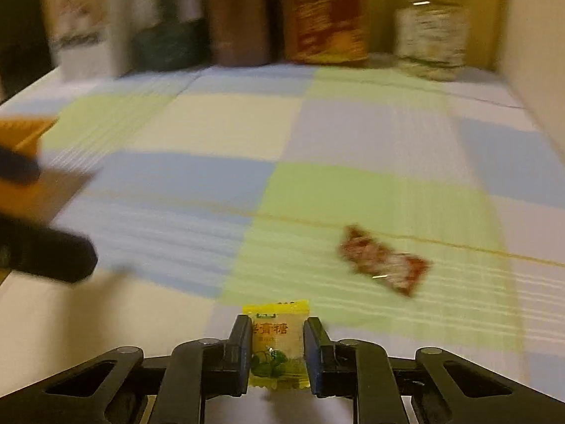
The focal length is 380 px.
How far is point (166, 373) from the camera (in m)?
0.08
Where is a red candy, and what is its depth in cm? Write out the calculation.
Position in the image: (374, 259)
Edge pixels: (342, 241), (419, 280)
Size in pixels = sqrt((419 - 342)^2 + (280 - 241)^2) = 86 px
True size: about 5.1 cm
Depth = focal length * true size / size in pixels = 380 * 5.1 / 86 = 22.5 cm
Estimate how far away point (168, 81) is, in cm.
49.6
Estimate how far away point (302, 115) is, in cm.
37.7
